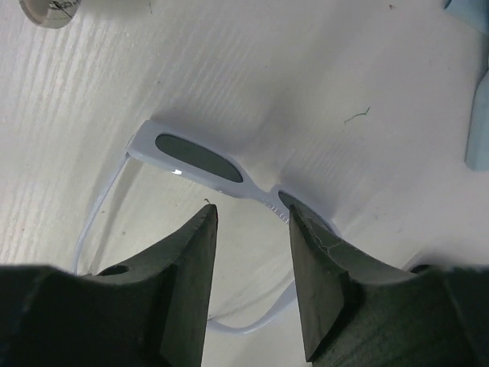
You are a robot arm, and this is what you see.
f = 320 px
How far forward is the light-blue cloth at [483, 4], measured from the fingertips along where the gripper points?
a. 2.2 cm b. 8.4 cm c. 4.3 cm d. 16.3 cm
b

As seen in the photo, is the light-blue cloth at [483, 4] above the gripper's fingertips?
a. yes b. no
a

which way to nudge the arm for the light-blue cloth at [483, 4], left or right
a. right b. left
a

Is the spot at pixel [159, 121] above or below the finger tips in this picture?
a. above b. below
a

